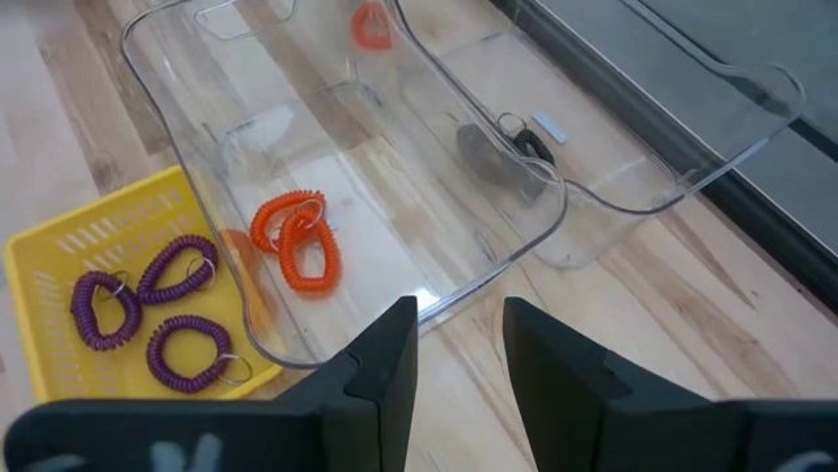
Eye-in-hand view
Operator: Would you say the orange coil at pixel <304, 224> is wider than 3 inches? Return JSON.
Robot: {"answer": false}
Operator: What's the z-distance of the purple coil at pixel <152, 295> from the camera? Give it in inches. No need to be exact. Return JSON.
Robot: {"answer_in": 11}
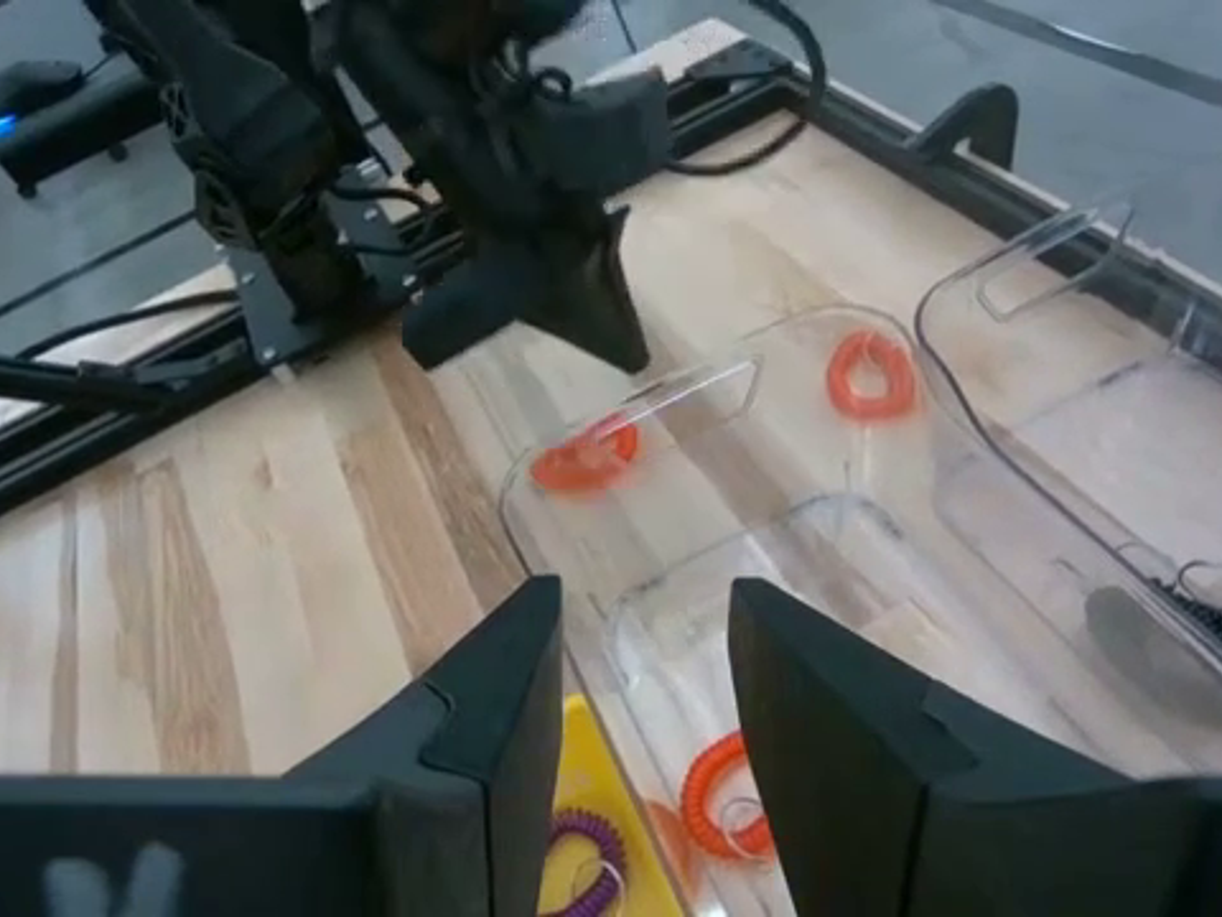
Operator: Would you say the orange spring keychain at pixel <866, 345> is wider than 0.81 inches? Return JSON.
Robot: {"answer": true}
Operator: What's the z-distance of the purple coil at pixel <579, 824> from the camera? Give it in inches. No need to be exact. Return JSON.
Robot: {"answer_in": 13}
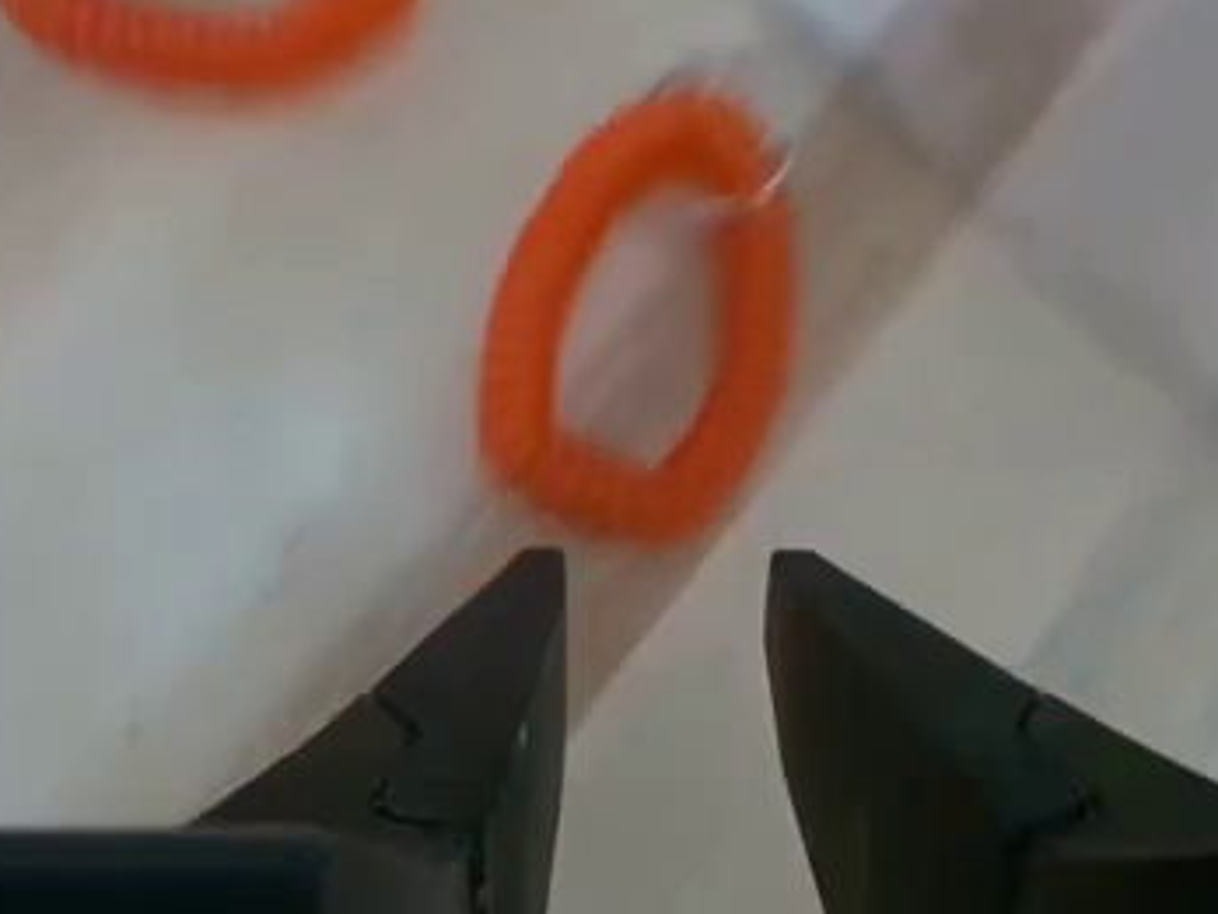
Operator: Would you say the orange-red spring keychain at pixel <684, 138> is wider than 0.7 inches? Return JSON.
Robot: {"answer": true}
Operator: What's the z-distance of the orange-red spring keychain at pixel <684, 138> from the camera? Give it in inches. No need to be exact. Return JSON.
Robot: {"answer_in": 6}
